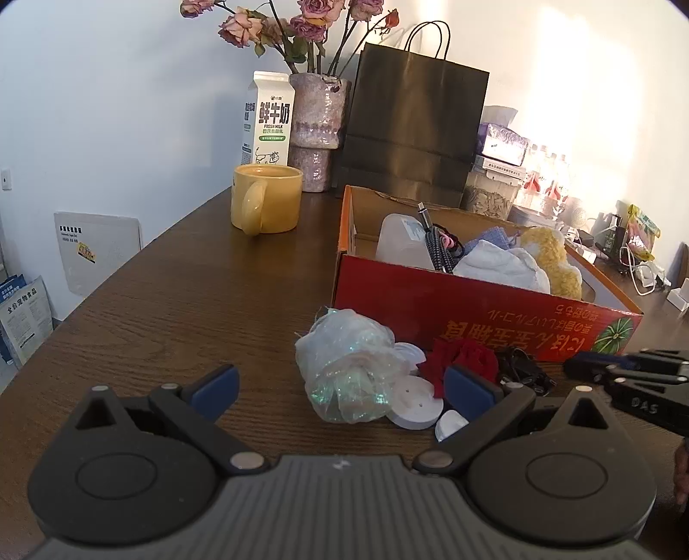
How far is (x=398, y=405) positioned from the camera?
7.42 inches

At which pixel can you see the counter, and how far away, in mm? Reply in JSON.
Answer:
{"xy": [172, 310], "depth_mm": 246}

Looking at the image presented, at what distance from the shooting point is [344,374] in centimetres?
16.1

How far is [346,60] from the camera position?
562mm

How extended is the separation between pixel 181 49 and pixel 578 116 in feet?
3.381

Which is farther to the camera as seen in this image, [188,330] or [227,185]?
[227,185]

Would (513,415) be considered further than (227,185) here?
No

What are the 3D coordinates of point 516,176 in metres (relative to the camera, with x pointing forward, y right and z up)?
(0.546, 0.347, 0.220)

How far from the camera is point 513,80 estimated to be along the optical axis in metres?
0.571

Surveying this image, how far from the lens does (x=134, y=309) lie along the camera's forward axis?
0.237m

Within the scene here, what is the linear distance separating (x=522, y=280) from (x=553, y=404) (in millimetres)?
224

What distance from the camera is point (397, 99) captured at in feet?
1.776

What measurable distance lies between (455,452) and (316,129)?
60.8 cm

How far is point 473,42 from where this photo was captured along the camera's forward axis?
0.536 metres

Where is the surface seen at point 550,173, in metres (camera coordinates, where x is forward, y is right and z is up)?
(0.648, 0.522, 0.286)

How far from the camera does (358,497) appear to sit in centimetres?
4.9

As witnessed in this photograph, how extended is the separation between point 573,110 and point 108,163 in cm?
129.5
